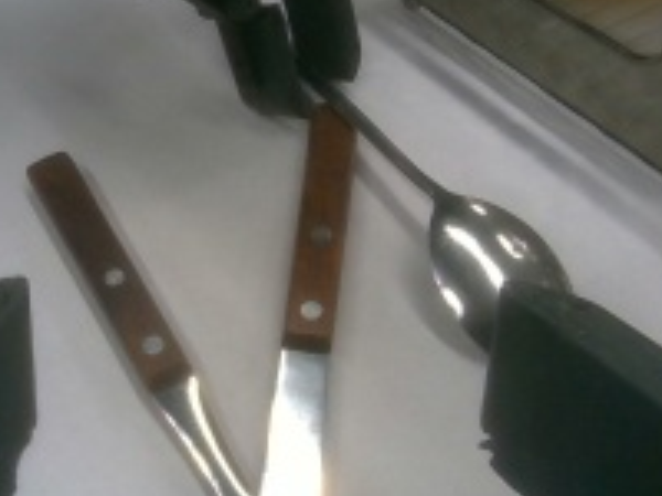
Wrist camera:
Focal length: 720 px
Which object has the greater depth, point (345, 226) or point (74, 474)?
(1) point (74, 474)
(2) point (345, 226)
(2) point (345, 226)

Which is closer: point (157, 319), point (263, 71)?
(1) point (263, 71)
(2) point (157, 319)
(2) point (157, 319)

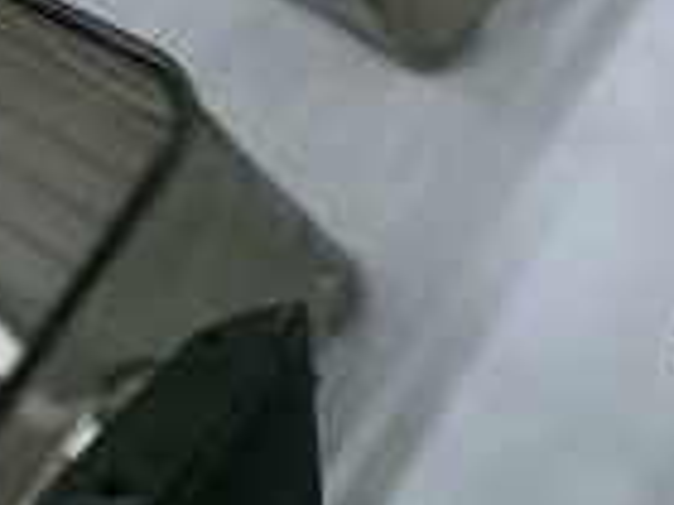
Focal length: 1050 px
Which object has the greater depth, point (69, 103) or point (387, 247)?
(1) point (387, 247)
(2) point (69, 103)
(2) point (69, 103)

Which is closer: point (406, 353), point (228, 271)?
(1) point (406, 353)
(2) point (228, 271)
(2) point (228, 271)

